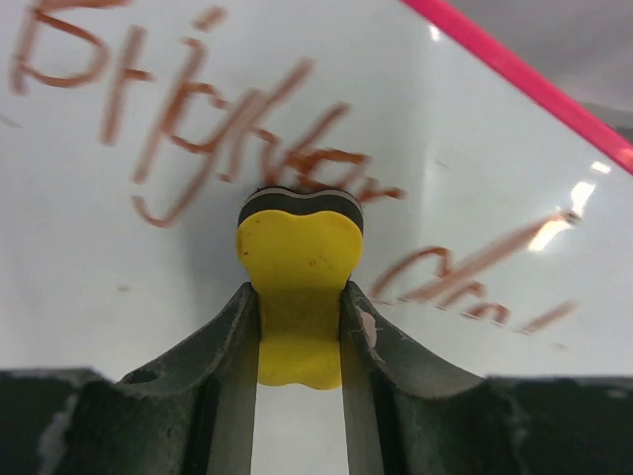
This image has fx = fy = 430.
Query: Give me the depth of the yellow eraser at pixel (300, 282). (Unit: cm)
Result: It's 12.8 cm away.
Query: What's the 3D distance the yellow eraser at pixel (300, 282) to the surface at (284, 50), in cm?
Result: Around 6.7 cm.
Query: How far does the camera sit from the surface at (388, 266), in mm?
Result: That's 147 mm.
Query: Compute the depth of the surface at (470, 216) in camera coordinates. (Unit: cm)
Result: About 13.6 cm.
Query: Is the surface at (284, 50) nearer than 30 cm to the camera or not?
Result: Yep
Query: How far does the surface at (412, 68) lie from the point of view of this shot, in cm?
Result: Close to 12.0 cm.
